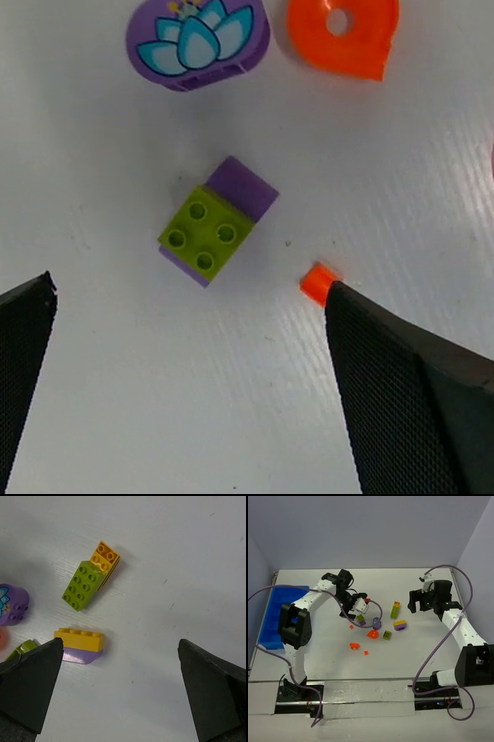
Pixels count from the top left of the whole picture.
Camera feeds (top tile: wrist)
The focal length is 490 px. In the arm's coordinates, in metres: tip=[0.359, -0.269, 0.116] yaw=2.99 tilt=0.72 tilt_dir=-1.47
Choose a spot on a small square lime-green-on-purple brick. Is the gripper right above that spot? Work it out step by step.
Small square lime-green-on-purple brick: pixel (217, 221)
Where the gripper would land: (232, 240)
Error right in the picture ≈ -0.007 m
Error up in the picture ≈ 0.008 m
Picture right, in the arm's axes = (cos(yaw), sin(yaw)) = (cos(2.99), sin(2.99)) = (-0.989, 0.151)
Picture up, in the arm's axes = (-sin(yaw), cos(yaw)) = (-0.151, -0.989)
Move = error right × picture right + error up × picture up = -0.007 × (-0.989, 0.151) + 0.008 × (-0.151, -0.989) = (0.006, -0.009) m
Target = tip + move = (0.359, -0.269) + (0.006, -0.009) = (0.365, -0.278) m
Length of the move = √(0.006² + (-0.009)²) = 0.011 m
Lined up (within 0.02 m)? 0.011 < 0.02, so yes
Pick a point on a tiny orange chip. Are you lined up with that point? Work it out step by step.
Tiny orange chip: pixel (317, 284)
Where the gripper would land: (232, 240)
Error right in the picture ≈ 0.039 m
Error up in the picture ≈ -0.025 m
Picture right, in the arm's axes = (cos(yaw), sin(yaw)) = (cos(2.99), sin(2.99)) = (-0.989, 0.151)
Picture up, in the arm's axes = (-sin(yaw), cos(yaw)) = (-0.151, -0.989)
Move = error right × picture right + error up × picture up = 0.039 × (-0.989, 0.151) + (-0.025) × (-0.151, -0.989) = (-0.035, 0.031) m
Target = tip + move = (0.359, -0.269) + (-0.035, 0.031) = (0.324, -0.238) m
Length of the move = √((-0.035)² + 0.031²) = 0.047 m
Lined up (within 0.02 m)? 0.047 ≥ 0.02, so no
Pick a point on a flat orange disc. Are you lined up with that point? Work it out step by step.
Flat orange disc: pixel (345, 16)
Where the gripper would land: (232, 240)
Error right in the picture ≈ 0.045 m
Error up in the picture ≈ 0.098 m
Picture right, in the arm's axes = (cos(yaw), sin(yaw)) = (cos(2.99), sin(2.99)) = (-0.989, 0.151)
Picture up, in the arm's axes = (-sin(yaw), cos(yaw)) = (-0.151, -0.989)
Move = error right × picture right + error up × picture up = 0.045 × (-0.989, 0.151) + 0.098 × (-0.151, -0.989) = (-0.059, -0.090) m
Target = tip + move = (0.359, -0.269) + (-0.059, -0.090) = (0.300, -0.359) m
Length of the move = √((-0.059)² + (-0.090)²) = 0.108 m
Lined up (within 0.02 m)? 0.108 ≥ 0.02, so no
